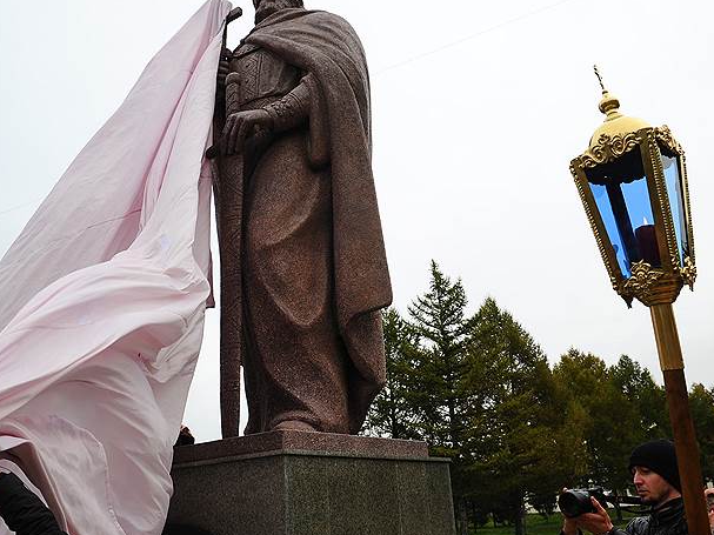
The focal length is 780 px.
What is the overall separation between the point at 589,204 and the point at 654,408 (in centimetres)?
4502

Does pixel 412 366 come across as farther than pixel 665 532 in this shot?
Yes

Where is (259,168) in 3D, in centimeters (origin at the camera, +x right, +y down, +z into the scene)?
(-54, -55, 431)

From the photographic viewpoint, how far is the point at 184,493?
3465 millimetres

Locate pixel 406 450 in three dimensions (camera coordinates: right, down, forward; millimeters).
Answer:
(253, 941, 4032)

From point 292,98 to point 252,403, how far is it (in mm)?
1650

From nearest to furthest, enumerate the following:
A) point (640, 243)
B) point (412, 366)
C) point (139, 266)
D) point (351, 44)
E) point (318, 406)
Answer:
point (640, 243) → point (139, 266) → point (318, 406) → point (351, 44) → point (412, 366)

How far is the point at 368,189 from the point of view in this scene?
4.17 meters

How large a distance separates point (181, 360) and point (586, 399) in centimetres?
3991

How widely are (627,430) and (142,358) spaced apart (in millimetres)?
40533

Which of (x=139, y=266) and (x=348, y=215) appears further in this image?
(x=348, y=215)

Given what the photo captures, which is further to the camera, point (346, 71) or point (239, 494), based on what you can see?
point (346, 71)

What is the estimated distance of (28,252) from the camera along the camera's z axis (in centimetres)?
377

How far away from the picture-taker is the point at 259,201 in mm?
4225

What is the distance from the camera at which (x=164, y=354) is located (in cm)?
326

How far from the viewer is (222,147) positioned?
13.8 ft

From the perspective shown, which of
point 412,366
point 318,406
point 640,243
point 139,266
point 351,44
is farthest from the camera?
point 412,366

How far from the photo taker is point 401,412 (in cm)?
3104

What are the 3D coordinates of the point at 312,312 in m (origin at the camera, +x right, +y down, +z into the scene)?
(-0.23, 0.23, 4.02)

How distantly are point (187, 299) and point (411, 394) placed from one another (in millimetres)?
27761

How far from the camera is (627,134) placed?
2.62m

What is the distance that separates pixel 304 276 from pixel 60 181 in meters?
1.36

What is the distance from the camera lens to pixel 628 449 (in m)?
40.1
